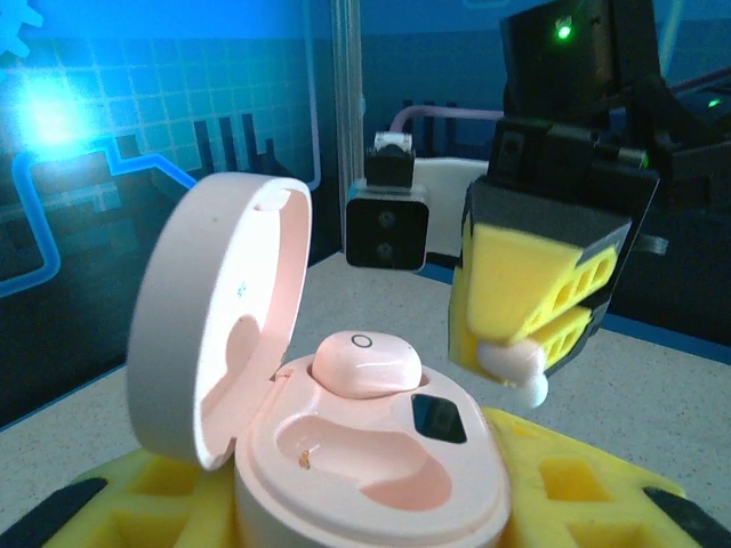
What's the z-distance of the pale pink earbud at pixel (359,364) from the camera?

0.077 m

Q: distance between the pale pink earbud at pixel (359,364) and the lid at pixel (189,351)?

0.036 m

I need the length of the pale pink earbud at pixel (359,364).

0.020 m

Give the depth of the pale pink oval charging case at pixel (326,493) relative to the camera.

0.051 m

